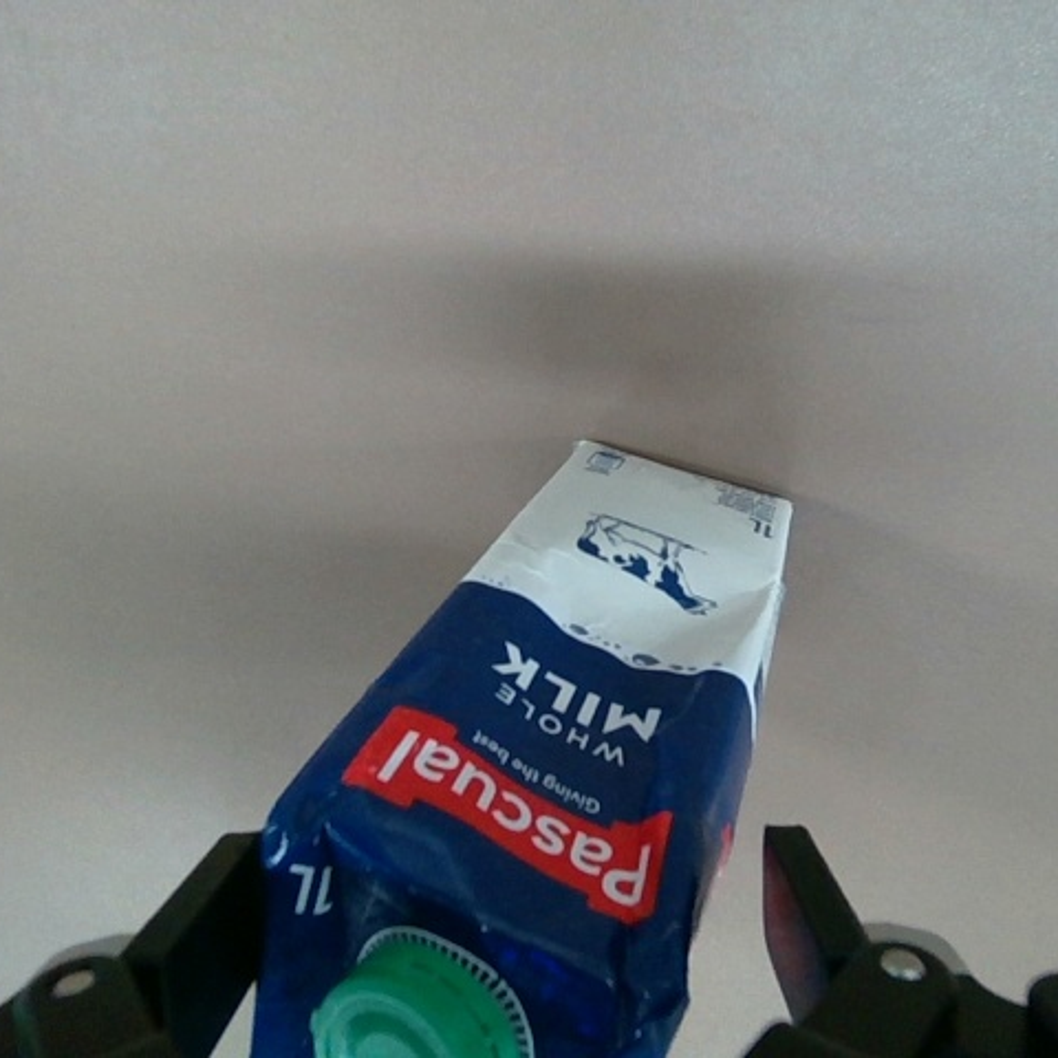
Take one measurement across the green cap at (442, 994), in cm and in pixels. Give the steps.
Actual span ≈ 2.7 cm
Edge pixels: (329, 994), (510, 994)
Span in the image = 510 - 329 = 181 px
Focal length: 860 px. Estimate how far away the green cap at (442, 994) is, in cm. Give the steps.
Depth = focal length × actual span / span in the image = 860 × 2.7 / 181 = 12.8 cm
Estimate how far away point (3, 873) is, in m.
0.457
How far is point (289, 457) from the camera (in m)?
0.319
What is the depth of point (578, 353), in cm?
27.8
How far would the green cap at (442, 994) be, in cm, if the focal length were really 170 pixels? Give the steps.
Depth = focal length × actual span / span in the image = 170 × 2.7 / 181 = 2.5 cm
